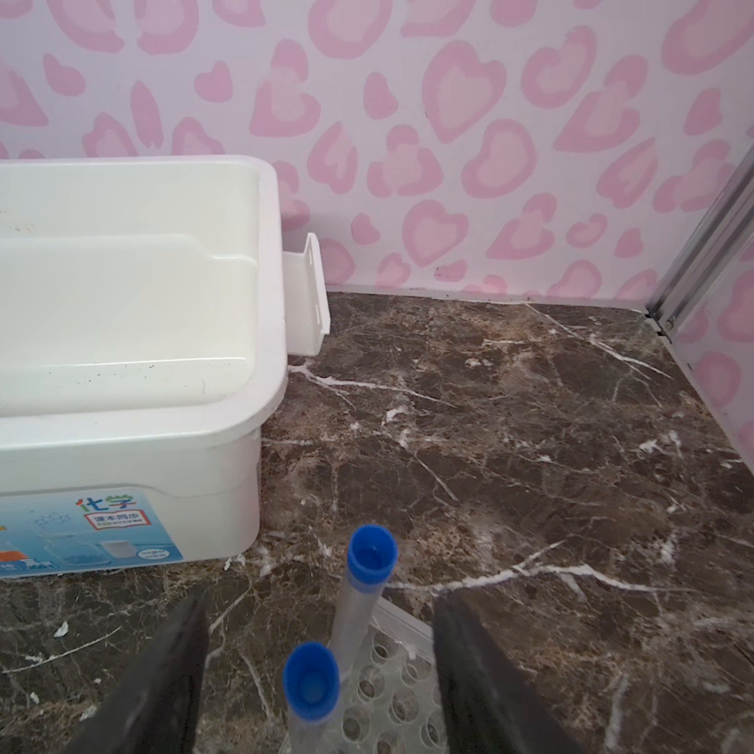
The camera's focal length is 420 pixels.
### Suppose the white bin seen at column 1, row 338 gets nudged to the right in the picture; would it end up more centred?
yes

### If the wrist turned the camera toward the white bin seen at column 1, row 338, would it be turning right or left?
left

